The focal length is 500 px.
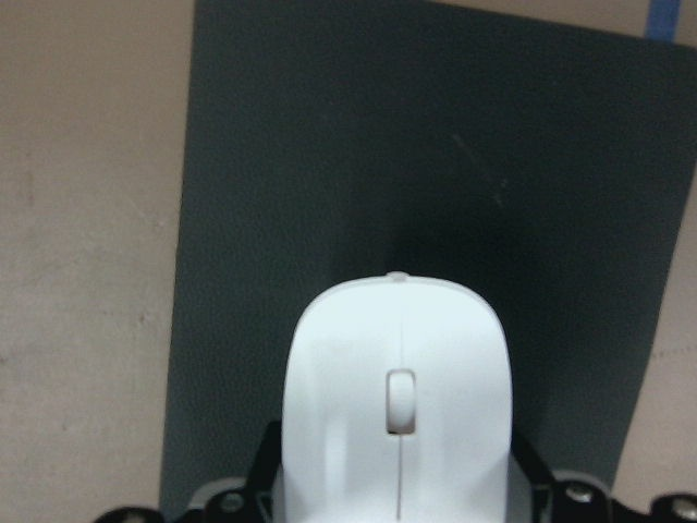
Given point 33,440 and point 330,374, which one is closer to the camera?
point 330,374

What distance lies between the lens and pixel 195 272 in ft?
0.53

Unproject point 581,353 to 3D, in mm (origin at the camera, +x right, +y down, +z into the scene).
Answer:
(79, 33, 175)

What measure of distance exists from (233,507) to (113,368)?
0.08 meters

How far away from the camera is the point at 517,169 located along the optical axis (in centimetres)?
16.1

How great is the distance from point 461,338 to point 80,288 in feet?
0.40

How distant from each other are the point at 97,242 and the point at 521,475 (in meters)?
0.14

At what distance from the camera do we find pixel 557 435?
18.1 cm

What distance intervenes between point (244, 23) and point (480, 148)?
0.266 feet

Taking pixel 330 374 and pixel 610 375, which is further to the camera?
pixel 610 375

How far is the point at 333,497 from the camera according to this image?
0.12 metres

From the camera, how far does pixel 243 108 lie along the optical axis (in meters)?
0.15

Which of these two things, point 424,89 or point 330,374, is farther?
point 424,89

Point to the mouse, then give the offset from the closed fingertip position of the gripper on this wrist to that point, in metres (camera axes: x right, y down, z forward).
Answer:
(399, 403), offset (0.000, -0.025, -0.037)

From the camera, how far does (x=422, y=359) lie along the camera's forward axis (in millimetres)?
123

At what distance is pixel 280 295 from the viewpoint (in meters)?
0.17

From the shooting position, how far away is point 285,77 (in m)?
0.15

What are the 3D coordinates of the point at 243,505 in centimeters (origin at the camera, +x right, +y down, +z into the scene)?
(-2.4, 5.3, 10.9)
